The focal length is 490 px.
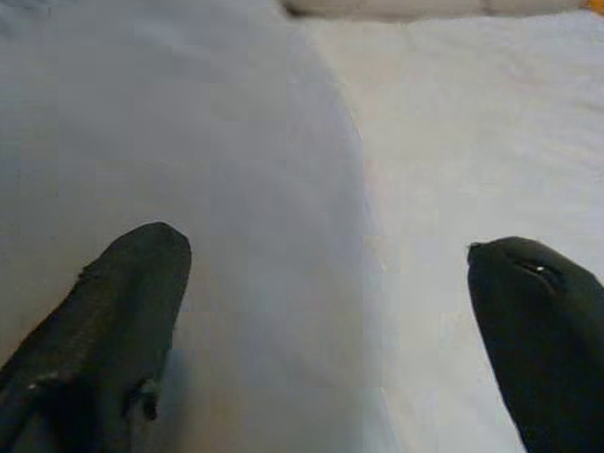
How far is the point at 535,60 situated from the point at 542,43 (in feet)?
0.264

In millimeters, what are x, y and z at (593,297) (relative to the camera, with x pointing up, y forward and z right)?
(-11, 74, 43)

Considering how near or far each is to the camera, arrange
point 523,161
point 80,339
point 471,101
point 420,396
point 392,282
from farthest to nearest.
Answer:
1. point 471,101
2. point 523,161
3. point 392,282
4. point 420,396
5. point 80,339

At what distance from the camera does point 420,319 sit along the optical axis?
1.150ft

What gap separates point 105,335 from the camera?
64 millimetres

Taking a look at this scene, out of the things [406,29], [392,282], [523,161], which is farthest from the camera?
[406,29]

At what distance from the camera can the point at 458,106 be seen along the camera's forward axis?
657mm

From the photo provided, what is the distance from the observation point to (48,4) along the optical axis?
0.237m

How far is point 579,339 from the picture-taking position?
0.227 ft

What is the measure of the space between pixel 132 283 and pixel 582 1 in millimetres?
1259

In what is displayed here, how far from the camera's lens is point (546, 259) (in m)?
0.083

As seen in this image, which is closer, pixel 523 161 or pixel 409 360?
pixel 409 360

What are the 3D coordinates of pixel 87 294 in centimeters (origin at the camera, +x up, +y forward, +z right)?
(-1.0, 7.1, -3.1)

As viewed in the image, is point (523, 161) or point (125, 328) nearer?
point (125, 328)

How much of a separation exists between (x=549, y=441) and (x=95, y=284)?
7.3 cm

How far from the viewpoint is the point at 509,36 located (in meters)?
0.898

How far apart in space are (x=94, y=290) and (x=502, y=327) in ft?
0.229

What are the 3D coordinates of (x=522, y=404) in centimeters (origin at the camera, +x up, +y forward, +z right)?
(-3.0, 8.3, 3.7)

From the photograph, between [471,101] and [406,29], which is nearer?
[471,101]

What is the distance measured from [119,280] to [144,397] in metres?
0.019

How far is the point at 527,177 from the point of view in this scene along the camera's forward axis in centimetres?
50.5

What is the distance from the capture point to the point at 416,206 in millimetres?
465

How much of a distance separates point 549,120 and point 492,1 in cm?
53.9
